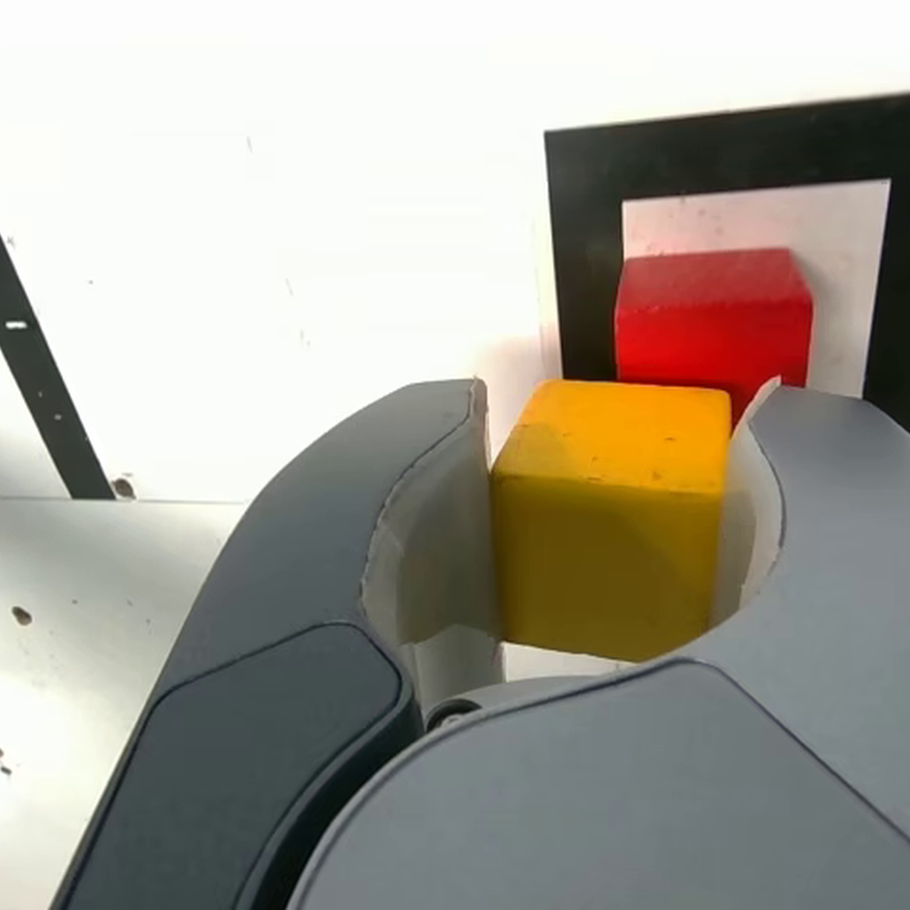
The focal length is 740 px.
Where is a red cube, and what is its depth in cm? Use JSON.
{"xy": [711, 321], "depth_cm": 15.0}
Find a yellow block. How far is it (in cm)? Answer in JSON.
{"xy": [573, 564], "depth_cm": 12.7}
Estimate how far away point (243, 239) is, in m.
0.210
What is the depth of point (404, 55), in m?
0.178
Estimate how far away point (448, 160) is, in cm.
18.8
